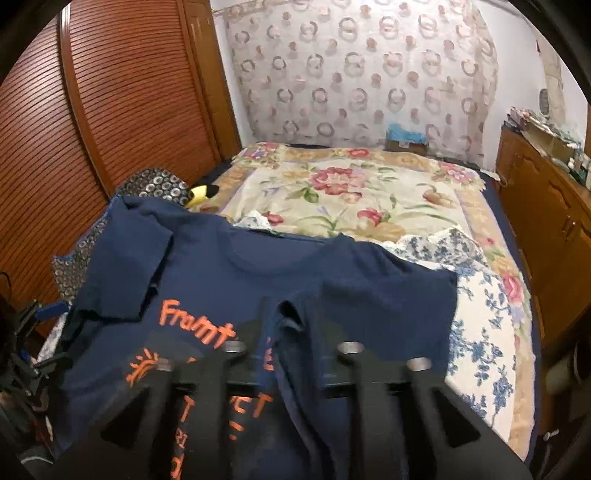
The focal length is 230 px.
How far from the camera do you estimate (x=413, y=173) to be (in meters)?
0.94

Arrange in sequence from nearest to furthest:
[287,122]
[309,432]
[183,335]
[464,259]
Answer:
[309,432] < [183,335] < [464,259] < [287,122]

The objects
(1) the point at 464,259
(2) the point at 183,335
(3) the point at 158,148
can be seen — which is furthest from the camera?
(3) the point at 158,148

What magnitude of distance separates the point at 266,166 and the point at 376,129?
104.9cm

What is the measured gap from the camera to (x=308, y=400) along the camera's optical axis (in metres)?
0.15

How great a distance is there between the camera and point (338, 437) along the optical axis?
0.405ft

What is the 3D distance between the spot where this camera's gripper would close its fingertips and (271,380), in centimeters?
9.3

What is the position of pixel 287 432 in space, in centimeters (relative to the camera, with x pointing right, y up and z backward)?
(-0.1, -14.9, -13.6)

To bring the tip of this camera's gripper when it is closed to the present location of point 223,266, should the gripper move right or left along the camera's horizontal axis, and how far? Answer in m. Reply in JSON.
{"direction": "left", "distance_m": 0.085}

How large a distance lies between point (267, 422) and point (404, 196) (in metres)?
0.89

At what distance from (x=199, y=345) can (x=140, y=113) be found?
3.324 feet

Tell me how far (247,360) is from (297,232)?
65.8cm

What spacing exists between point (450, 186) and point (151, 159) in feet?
4.49

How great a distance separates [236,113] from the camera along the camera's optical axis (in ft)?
6.23

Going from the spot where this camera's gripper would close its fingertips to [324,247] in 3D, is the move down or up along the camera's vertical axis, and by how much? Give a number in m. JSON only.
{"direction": "up", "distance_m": 0.032}

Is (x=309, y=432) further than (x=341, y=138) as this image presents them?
No

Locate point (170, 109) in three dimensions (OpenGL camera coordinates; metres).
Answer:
(-0.570, 0.652, -0.854)

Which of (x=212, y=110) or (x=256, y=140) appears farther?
(x=256, y=140)

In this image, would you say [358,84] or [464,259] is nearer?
[464,259]

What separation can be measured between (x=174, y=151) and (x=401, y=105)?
5.220 feet

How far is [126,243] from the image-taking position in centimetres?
27.1

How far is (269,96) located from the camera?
170.3 centimetres

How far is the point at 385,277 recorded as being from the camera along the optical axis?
224mm

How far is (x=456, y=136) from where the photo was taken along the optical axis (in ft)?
4.09

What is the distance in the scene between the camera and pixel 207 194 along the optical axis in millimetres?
747

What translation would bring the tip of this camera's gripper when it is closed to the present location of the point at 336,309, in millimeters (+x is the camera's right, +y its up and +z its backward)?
(43, -24, -74)

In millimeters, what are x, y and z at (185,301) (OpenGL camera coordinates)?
(-125, -68, -251)
